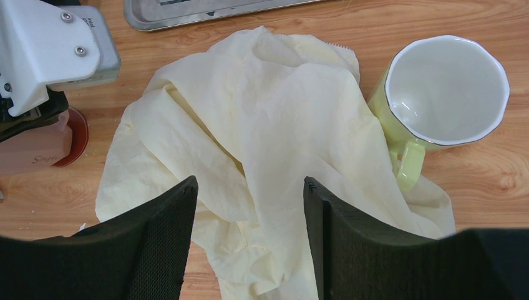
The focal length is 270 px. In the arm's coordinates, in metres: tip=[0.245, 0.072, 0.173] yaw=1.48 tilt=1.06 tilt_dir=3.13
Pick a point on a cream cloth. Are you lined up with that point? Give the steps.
Cream cloth: pixel (250, 118)
Going straight down, the gripper lands at: (265, 188)
Gap right in the image: about -0.012 m
Gap up in the image: about 0.057 m
Image right, in the arm's axes = (cos(yaw), sin(yaw)) = (cos(1.48), sin(1.48)) = (0.091, 0.996)
Image up, in the arm's axes = (-sin(yaw), cos(yaw)) = (-0.996, 0.091)
Move = gap right * image right + gap up * image up = -0.012 * (0.091, 0.996) + 0.057 * (-0.996, 0.091) = (-0.058, -0.007) m
New position = tip + move = (0.245, 0.072) + (-0.058, -0.007) = (0.187, 0.065) m
Length of the move = sqrt((-0.058)^2 + (-0.007)^2) = 0.058 m
Lined up (within 0.02 m)? 0.058 >= 0.02, so no
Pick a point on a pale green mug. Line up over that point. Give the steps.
Pale green mug: pixel (438, 101)
Going straight down, the gripper lands at: (265, 188)
Gap right in the image: about 0.164 m
Gap up in the image: about 0.086 m
Image right, in the arm's axes = (cos(yaw), sin(yaw)) = (cos(1.48), sin(1.48)) = (0.091, 0.996)
Image up, in the arm's axes = (-sin(yaw), cos(yaw)) = (-0.996, 0.091)
Move = gap right * image right + gap up * image up = 0.164 * (0.091, 0.996) + 0.086 * (-0.996, 0.091) = (-0.071, 0.171) m
New position = tip + move = (0.245, 0.072) + (-0.071, 0.171) = (0.174, 0.243) m
Length of the move = sqrt((-0.071)^2 + 0.171^2) = 0.185 m
Lined up to begin with (within 0.02 m)? 0.185 >= 0.02, so no
